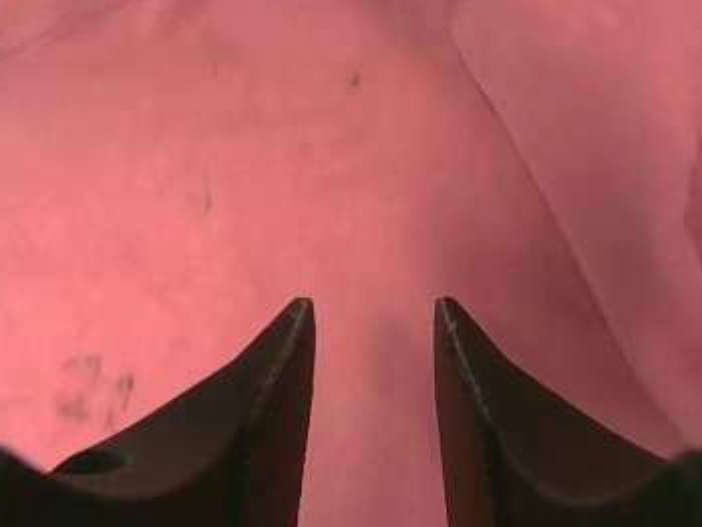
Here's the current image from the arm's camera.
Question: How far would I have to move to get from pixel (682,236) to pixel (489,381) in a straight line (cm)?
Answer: 9.7cm

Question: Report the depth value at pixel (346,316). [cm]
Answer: 21.0cm

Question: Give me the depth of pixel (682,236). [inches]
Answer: 7.0in

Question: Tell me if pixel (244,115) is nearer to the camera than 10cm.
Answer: No

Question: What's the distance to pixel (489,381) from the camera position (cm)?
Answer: 10.2cm

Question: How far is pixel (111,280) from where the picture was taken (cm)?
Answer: 23.9cm

